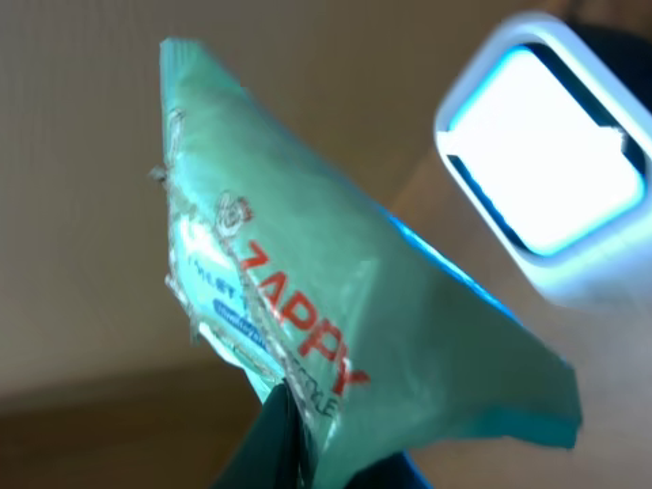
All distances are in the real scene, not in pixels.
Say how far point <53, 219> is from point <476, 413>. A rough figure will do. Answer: about 39 centimeters
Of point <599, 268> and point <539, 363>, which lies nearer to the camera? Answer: point <539, 363>
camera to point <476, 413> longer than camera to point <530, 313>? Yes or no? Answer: no
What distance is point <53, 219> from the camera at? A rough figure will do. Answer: about 36 centimeters
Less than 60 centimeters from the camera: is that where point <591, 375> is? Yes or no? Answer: yes
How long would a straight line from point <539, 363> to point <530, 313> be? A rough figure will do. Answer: about 25 centimeters
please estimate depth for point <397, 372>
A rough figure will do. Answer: about 6 centimeters
